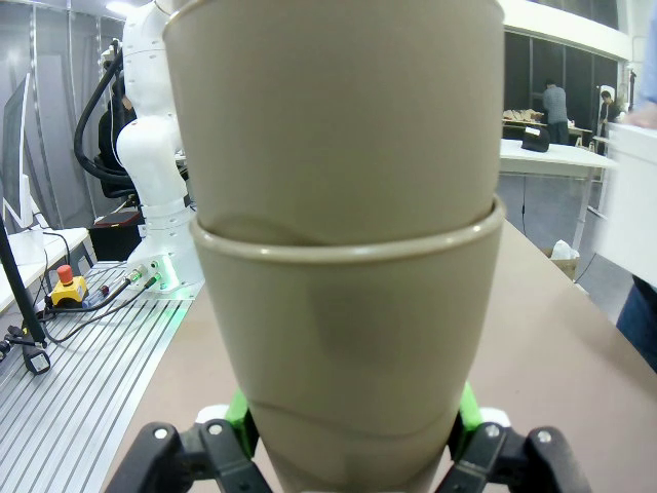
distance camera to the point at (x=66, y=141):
3.09 metres
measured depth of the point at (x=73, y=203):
3.35 metres
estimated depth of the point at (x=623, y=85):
4.08 metres
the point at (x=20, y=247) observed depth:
0.71 metres
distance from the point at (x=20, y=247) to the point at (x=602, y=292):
2.95 metres
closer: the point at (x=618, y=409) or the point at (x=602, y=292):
the point at (x=618, y=409)
